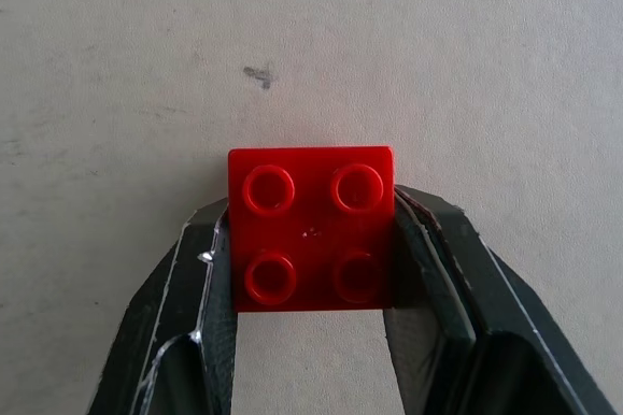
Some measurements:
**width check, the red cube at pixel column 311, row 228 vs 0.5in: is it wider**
yes

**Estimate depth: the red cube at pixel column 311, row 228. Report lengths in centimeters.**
8.1cm

